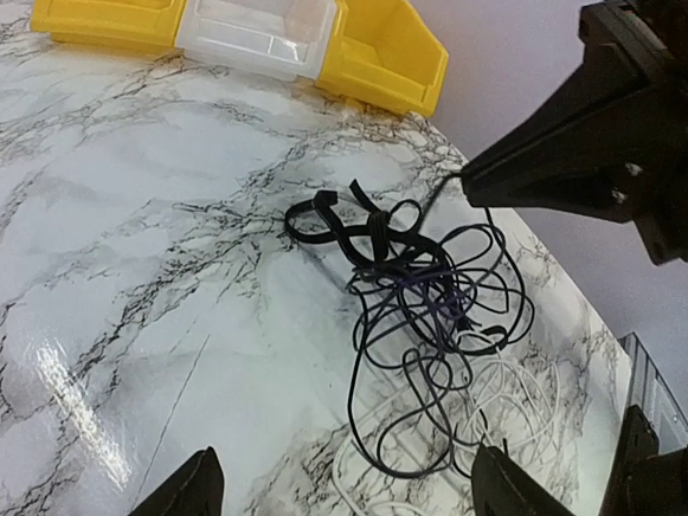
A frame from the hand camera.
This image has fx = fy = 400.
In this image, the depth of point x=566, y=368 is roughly 299mm.
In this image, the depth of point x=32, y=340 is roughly 141mm.
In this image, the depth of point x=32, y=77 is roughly 210mm.
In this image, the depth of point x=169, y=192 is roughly 218mm.
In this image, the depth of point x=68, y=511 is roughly 112mm.
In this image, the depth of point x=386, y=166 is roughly 327mm.
